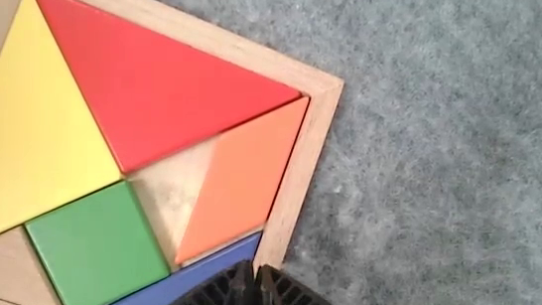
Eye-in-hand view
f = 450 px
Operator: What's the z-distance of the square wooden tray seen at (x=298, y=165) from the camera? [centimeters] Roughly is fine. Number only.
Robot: 16
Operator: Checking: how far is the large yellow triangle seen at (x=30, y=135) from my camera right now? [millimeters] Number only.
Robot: 147
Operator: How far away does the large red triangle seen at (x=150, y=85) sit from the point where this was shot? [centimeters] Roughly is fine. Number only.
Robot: 15
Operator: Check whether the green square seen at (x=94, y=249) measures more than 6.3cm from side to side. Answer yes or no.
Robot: no
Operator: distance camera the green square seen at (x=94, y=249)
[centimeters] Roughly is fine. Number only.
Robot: 15
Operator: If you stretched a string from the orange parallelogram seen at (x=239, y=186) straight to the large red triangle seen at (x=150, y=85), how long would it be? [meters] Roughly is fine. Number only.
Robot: 0.05
